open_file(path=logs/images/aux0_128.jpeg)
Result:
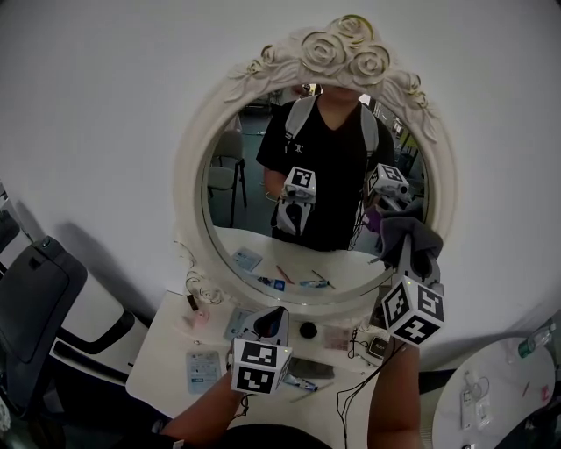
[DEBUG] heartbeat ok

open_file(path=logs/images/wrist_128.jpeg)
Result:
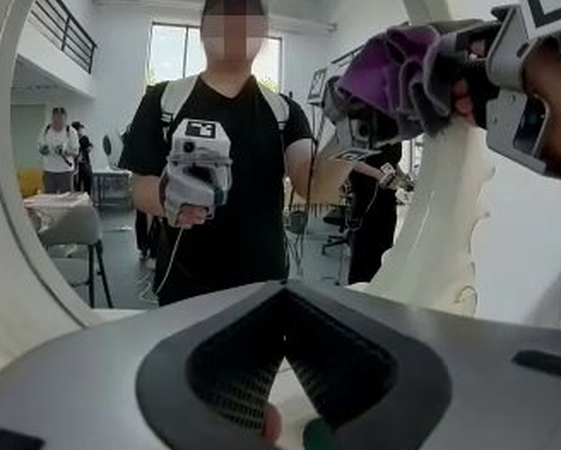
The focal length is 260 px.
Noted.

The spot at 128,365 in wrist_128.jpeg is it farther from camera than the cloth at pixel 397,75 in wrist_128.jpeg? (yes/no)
No
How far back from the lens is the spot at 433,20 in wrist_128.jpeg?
0.217 m
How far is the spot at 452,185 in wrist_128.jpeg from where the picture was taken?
0.261 m
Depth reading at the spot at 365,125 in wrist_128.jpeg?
0.284 m
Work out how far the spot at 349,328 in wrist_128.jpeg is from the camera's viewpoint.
0.079 m
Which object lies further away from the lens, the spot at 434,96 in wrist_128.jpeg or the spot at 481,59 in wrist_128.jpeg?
The spot at 434,96 in wrist_128.jpeg
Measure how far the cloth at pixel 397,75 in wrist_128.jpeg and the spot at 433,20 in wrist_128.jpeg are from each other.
0.109 m
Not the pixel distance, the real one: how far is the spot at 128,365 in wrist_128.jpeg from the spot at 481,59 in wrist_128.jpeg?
0.279 m
